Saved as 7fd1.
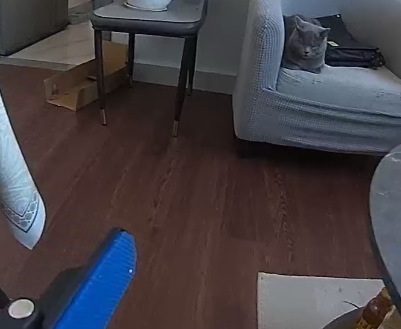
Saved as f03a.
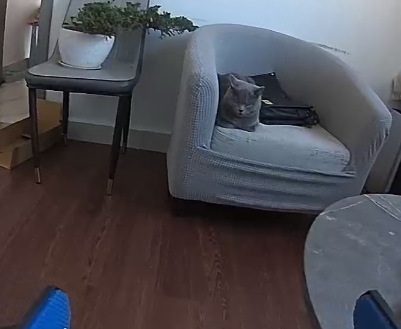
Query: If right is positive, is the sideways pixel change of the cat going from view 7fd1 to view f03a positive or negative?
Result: negative
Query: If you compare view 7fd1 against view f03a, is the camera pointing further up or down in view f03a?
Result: up
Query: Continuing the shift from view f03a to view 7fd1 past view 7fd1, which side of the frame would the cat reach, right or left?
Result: right
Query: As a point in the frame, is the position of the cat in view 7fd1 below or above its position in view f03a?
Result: above
